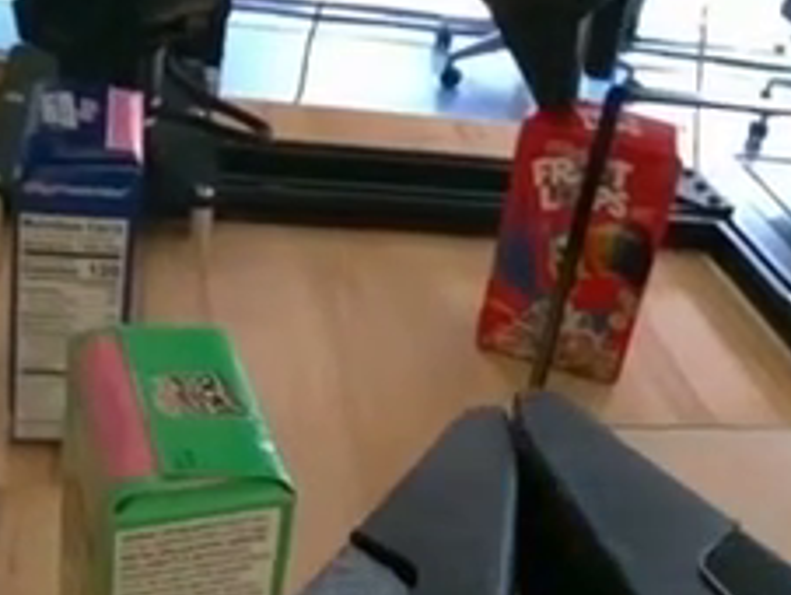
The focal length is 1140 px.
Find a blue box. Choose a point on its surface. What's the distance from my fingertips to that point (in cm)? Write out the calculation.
Where the fingertips would meet: at (516, 432), depth ≈ 10.9 cm
Blue box: at (82, 162), depth ≈ 38.7 cm
Ahead = object depth - fingertip depth = 38.7 - 10.9 = 27.8 cm
Right of the fingertips ≈ -12.1 cm
Down from the fingertips ≈ -4.5 cm
Straight-line distance = √(ahead² + right² + down²) = √(27.8² + (-12.1)² + (-4.5)²) = 30.7 cm
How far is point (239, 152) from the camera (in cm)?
66.3
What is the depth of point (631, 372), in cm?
55.6
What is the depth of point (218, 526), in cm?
25.2
